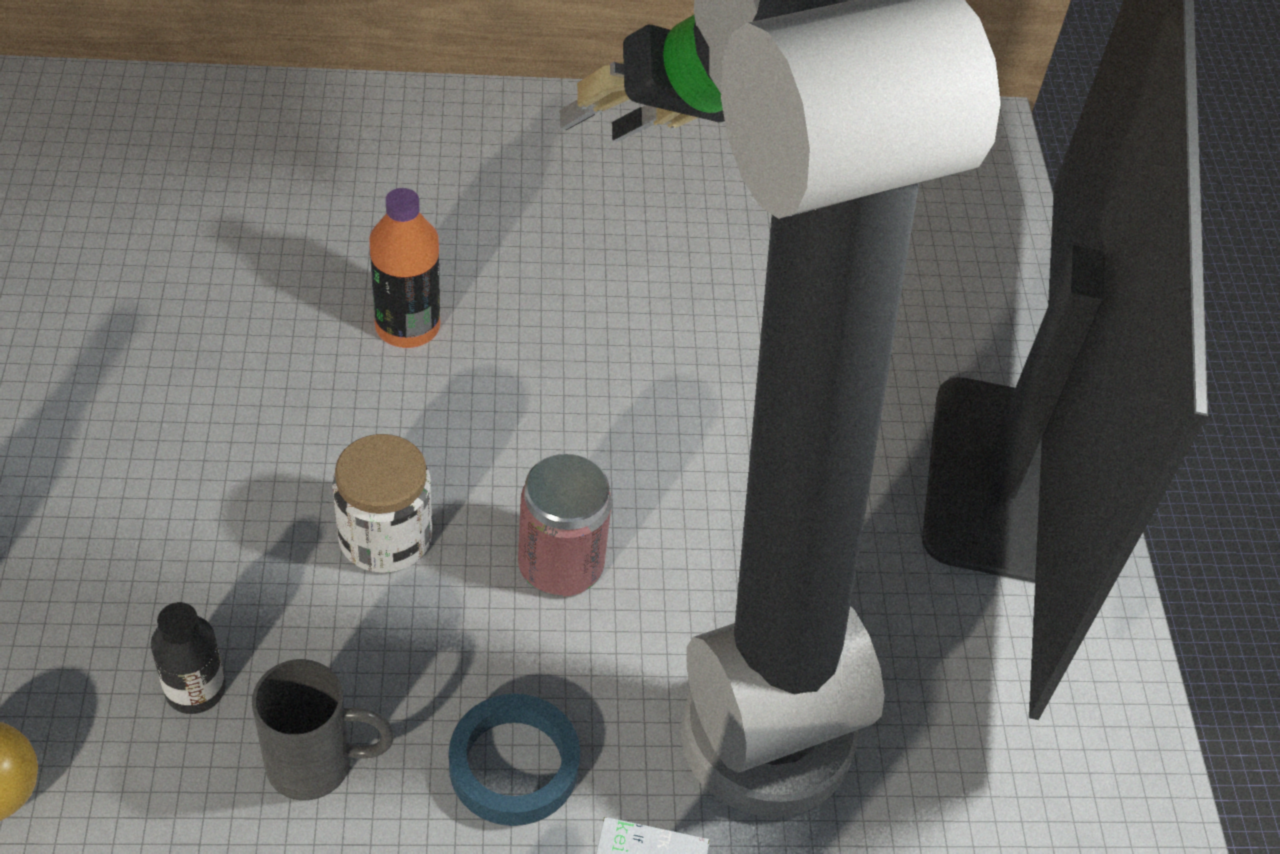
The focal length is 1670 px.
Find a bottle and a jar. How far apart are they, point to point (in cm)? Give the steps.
Bottle: at (187, 659), depth ~ 128.1 cm
Jar: at (564, 525), depth ~ 135.2 cm
Difference in the image plane ~ 30.3 cm
Depth difference = 135.2 - 128.1 = 7.1 cm
Distance = sqrt(difference in the image plane**2 + depth difference**2) = sqrt(30.3**2 + 7.1**2) = 31.1 cm
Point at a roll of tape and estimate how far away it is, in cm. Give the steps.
Pixel: (507, 714)
Opposite edges: (514, 694), (514, 825)
Apparent size = 825 - 694 = 131 px
True size ~ 10.7 cm
Distance = focal length * true size / apparent size = 1670 * 10.7 / 131 = 136.4 cm
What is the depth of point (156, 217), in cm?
167.6
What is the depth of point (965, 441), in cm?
156.7
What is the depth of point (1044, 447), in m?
1.44
